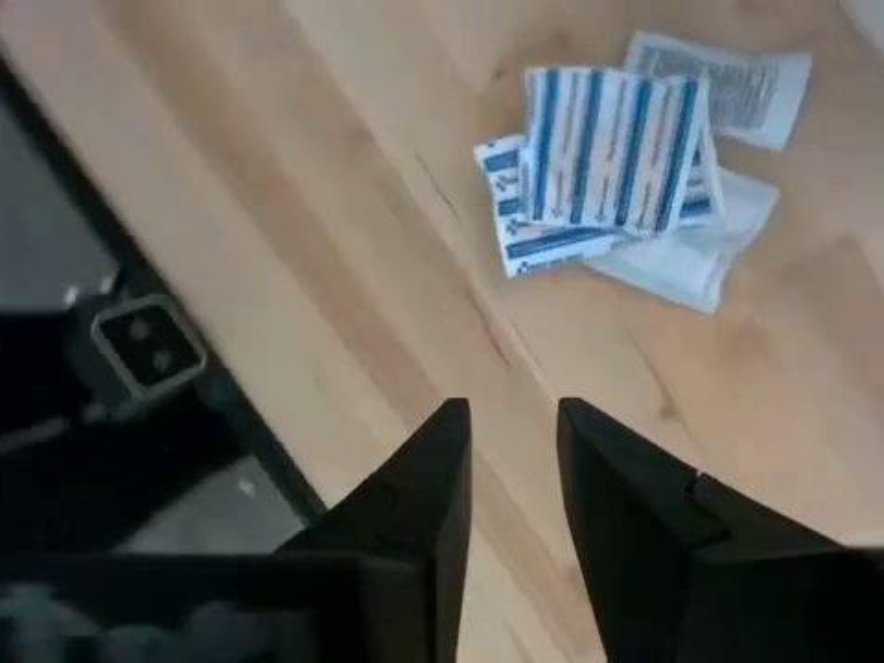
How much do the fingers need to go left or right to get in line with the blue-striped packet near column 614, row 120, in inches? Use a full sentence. The left/right gap between the gripper fingers and the blue-striped packet near column 614, row 120 measures 1.7 inches right.
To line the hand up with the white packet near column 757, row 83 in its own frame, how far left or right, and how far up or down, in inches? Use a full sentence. Aligning the claw with the white packet near column 757, row 83 in the end effector's frame takes 3.6 inches right and 2.5 inches up.
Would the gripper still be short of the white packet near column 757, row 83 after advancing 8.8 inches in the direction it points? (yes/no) no
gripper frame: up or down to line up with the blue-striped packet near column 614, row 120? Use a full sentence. In the gripper frame, the vertical direction toward the blue-striped packet near column 614, row 120 is up.
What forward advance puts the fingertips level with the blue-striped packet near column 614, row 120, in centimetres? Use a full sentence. The approach depth from the fingertips to the blue-striped packet near column 614, row 120 is about 13.7 centimetres.
